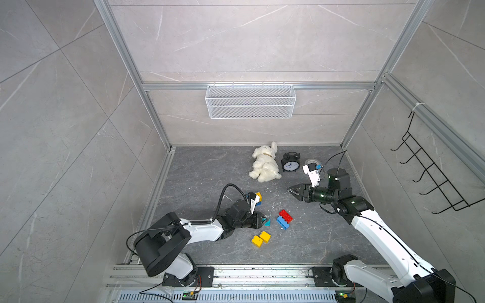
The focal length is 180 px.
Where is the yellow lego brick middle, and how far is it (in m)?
(266, 237), 0.831 m
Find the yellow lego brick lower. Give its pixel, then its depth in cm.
(258, 241), 81.8 cm
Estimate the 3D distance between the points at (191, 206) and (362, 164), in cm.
101.2
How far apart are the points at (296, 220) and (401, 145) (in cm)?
57.3
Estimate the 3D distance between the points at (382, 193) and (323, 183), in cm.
28.2
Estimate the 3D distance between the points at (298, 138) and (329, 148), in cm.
21.7
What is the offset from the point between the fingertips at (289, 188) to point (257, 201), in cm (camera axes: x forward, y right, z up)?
4.4, -13.2, -6.4
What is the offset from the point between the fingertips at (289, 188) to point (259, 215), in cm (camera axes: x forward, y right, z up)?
-0.8, -12.5, -10.7
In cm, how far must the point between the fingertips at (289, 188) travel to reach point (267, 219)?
17.8
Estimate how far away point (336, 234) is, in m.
0.865
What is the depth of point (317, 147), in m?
1.235
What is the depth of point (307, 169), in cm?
70.7
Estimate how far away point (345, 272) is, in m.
0.637
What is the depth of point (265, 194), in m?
0.999
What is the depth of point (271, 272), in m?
0.768
